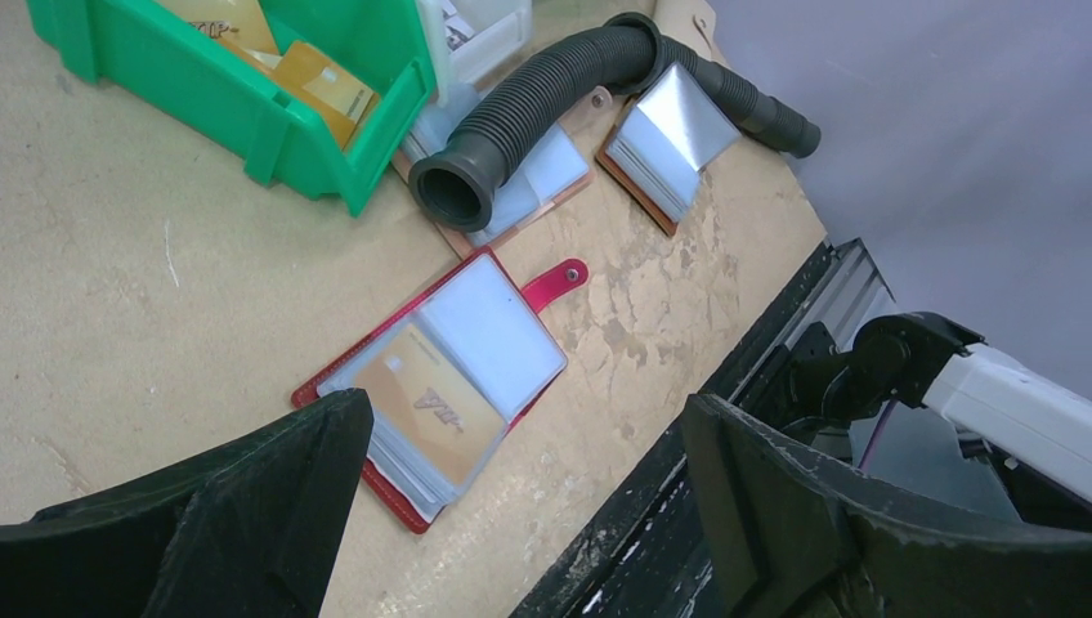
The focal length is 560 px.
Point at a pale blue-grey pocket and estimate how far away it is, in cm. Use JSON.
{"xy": [496, 327], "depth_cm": 35.7}
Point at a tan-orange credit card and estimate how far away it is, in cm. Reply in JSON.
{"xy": [425, 401], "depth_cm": 31.7}
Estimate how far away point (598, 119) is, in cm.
50.0
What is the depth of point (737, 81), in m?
0.575
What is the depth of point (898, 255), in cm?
71.1
